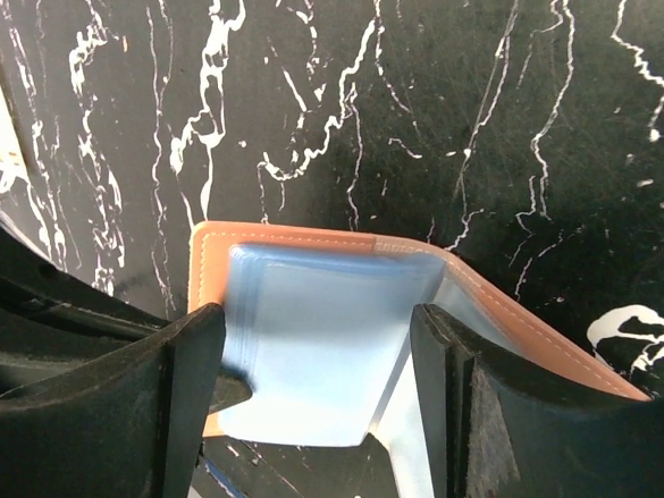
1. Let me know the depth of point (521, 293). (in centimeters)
That's 13.9 centimeters.
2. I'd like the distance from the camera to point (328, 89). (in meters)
0.162 meters from the camera.
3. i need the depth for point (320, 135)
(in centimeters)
17.2 centimeters from the camera.
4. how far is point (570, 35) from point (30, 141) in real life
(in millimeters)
About 410 millimeters apart.
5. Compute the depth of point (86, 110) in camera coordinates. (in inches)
It's about 11.4 inches away.
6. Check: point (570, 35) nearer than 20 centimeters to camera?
yes
